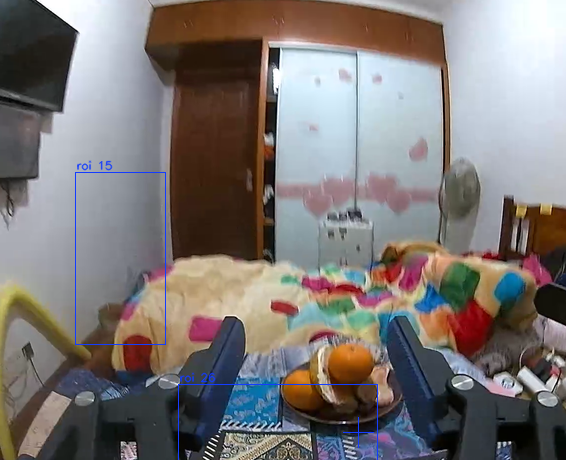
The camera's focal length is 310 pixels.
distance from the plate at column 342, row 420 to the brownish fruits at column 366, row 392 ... 0.053 m
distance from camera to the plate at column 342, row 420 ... 0.354 m
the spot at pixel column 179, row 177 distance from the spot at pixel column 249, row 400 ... 2.664 m
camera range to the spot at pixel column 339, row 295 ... 0.993 m
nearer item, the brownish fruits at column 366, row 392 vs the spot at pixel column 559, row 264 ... the brownish fruits at column 366, row 392
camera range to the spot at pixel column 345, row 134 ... 2.216 m
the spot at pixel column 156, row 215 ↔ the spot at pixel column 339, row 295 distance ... 2.226 m
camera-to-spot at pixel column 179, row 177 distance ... 2.797 m
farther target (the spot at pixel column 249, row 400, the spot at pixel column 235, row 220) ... the spot at pixel column 235, row 220
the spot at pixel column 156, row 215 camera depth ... 2.701 m
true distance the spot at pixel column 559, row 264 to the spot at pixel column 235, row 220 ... 2.531 m
